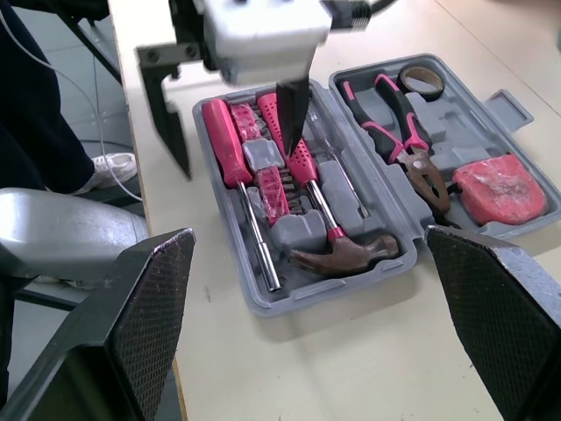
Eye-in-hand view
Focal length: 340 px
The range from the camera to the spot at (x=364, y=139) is 0.284 meters.
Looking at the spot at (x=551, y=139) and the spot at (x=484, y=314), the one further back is the spot at (x=551, y=139).
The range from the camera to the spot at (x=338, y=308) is 0.232 meters.
